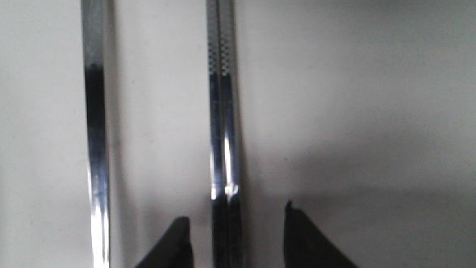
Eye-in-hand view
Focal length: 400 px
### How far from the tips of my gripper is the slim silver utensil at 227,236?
1.7 centimetres

